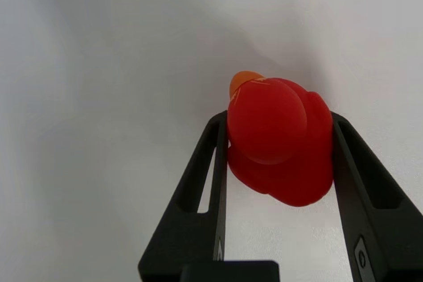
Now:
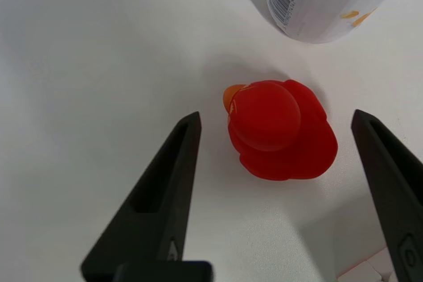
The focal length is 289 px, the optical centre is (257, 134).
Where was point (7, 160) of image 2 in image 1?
[356, 62]
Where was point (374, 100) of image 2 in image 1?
out of view
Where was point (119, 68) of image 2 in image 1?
out of view
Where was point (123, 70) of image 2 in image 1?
out of view
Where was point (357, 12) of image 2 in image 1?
out of view
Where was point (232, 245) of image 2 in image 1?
out of view
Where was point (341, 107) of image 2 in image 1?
out of view
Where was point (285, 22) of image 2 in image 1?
out of view
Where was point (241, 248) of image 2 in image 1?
out of view
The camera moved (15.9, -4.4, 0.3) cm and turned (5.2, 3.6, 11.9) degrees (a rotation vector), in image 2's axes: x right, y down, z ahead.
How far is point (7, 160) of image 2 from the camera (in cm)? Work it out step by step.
In image 1: (356, 62)
Lens distortion: small
Without the rotation = (356, 62) rotated by (-5.2, -3.6, -11.9) degrees = (321, 74)
Parallax in x = 321 − 7 = 314 px
Pixels from centre = 321 − 257 = 64 px
Depth = (focal length × move right − pixels from centre × move ahead) ÷ parallax = (289 × 15.9 − 64 × 0.3) ÷ 314 = (4595.1 − 19.2) ÷ 314 = 4575.9 ÷ 314 = 14.6 cm
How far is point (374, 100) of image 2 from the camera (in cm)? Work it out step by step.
In image 1: out of view, so can't triangulate
Depth by eye ≈ 15.2 cm
